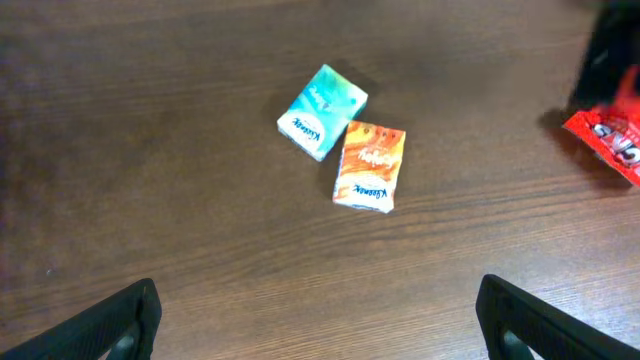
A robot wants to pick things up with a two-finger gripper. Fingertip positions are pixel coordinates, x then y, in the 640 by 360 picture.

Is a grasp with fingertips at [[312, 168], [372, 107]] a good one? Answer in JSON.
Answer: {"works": true}

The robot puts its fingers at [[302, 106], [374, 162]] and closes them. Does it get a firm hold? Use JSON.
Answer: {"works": false, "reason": "too_narrow"}

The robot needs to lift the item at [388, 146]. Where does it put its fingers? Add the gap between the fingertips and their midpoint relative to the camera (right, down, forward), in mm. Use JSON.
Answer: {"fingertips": [[312, 175], [376, 121]], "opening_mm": 84, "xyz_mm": [24, -31, 312]}

